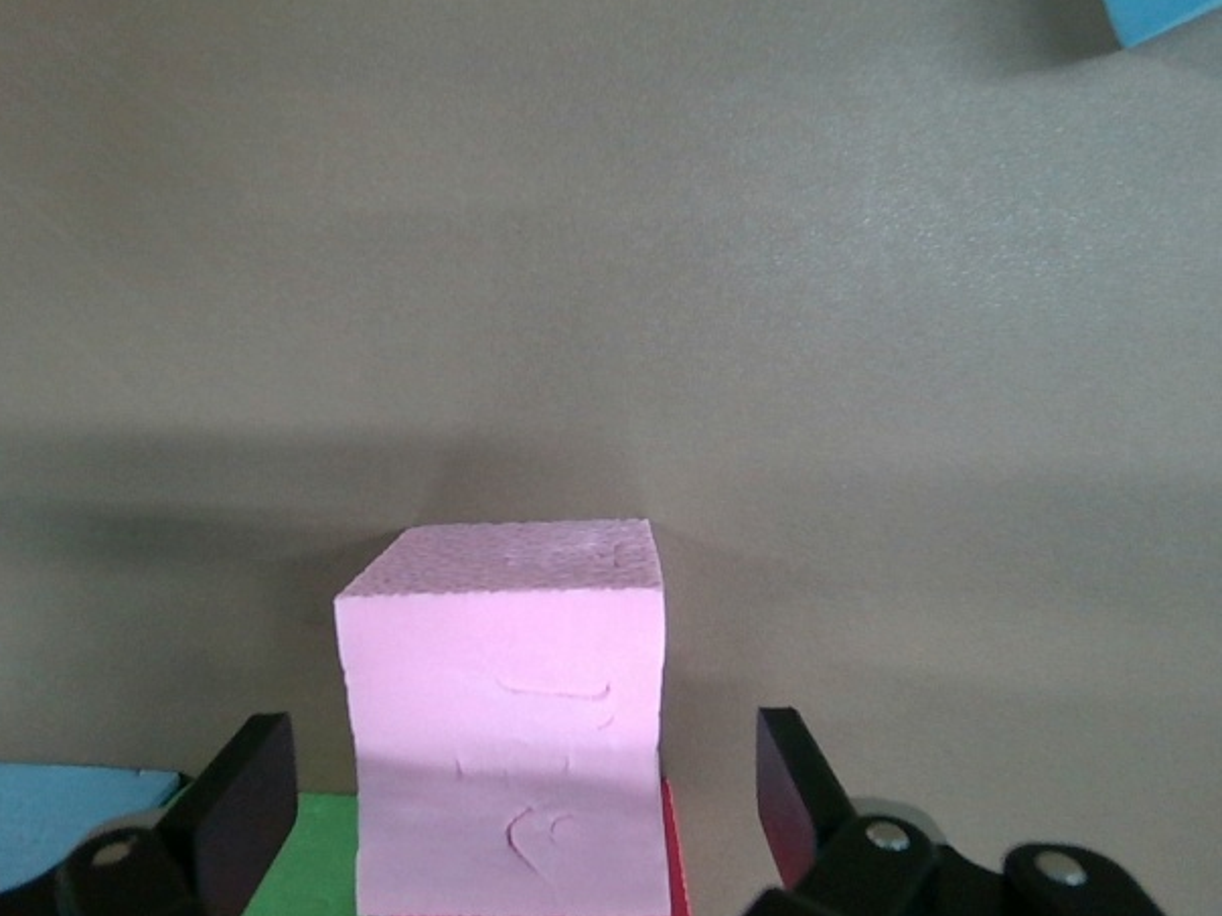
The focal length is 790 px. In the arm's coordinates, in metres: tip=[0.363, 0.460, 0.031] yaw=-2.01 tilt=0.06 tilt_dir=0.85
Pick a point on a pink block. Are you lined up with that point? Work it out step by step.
Pink block: at (503, 643)
Going straight down, the gripper lands at: (526, 724)
Offset right in the image ~ -0.001 m
Offset up in the image ~ 0.027 m
Image right, in the arm's axes = (cos(yaw), sin(yaw)) = (cos(-2.01), sin(-2.01)) = (-0.425, -0.905)
Image up, in the arm's axes = (-sin(yaw), cos(yaw)) = (0.905, -0.425)
Move = offset right * image right + offset up * image up = -0.001 * (-0.425, -0.905) + 0.027 * (0.905, -0.425) = (0.025, -0.011) m
Target = tip + move = (0.363, 0.460) + (0.025, -0.011) = (0.388, 0.449) m
Length of the move = sqrt(0.025**2 + (-0.011)**2) = 0.027 m
Lined up (within 0.02 m)? 0.027 >= 0.02, so no
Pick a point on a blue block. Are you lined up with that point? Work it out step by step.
Blue block: at (13, 819)
Going straight down, the gripper lands at: (526, 724)
Offset right in the image ~ -0.125 m
Offset up in the image ~ -0.032 m
Image right, in the arm's axes = (cos(yaw), sin(yaw)) = (cos(-2.01), sin(-2.01)) = (-0.425, -0.905)
Image up, in the arm's axes = (-sin(yaw), cos(yaw)) = (0.905, -0.425)
Move = offset right * image right + offset up * image up = -0.125 * (-0.425, -0.905) + (-0.032) * (0.905, -0.425) = (0.024, 0.127) m
Target = tip + move = (0.363, 0.460) + (0.024, 0.127) = (0.387, 0.587) m
Length of the move = sqrt(0.024**2 + 0.127**2) = 0.129 m
Lined up (within 0.02 m)? 0.129 >= 0.02, so no
